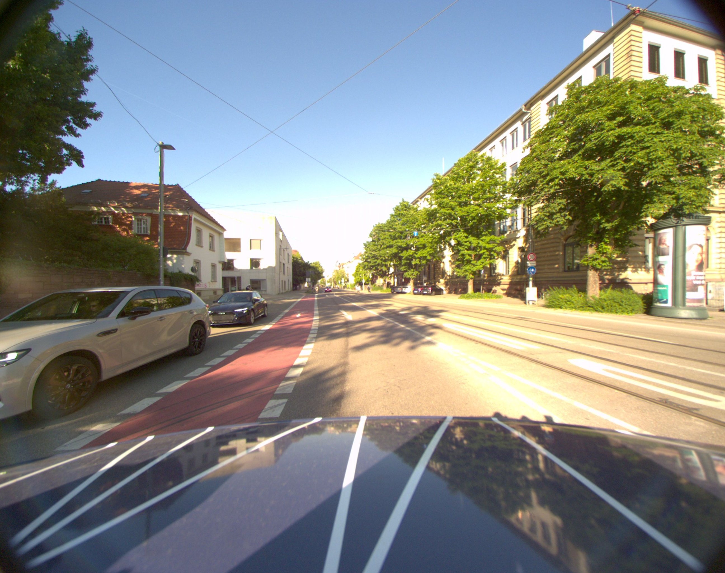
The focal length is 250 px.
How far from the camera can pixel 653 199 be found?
35.3ft

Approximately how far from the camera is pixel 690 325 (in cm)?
1002

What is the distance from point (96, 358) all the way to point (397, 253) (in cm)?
4132

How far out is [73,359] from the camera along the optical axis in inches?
131

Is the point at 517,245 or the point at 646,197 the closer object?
the point at 646,197

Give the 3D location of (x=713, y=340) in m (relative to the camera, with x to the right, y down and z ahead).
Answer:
(10.47, 1.52, 7.63)

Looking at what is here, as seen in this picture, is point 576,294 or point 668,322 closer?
point 668,322

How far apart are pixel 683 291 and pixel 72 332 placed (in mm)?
19246

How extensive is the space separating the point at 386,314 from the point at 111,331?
37.5 ft

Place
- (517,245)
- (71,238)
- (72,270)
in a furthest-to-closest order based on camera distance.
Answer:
(517,245), (71,238), (72,270)

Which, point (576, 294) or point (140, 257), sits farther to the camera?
point (576, 294)

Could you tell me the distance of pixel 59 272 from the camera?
9.95 m

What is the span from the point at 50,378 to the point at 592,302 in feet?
64.6

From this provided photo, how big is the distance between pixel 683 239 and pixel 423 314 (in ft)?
37.6

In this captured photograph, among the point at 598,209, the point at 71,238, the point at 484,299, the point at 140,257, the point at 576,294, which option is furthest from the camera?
the point at 484,299

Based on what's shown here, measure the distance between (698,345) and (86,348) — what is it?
13170mm

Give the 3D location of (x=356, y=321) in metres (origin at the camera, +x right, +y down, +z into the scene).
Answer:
(-0.34, 1.48, 11.82)

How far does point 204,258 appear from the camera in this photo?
24.9 m

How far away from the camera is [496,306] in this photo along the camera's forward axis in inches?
758

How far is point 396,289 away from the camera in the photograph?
156ft

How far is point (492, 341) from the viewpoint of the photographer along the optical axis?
7.30 meters

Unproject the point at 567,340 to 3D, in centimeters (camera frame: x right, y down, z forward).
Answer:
(597, 150, 747)

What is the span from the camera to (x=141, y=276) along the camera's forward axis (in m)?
14.6
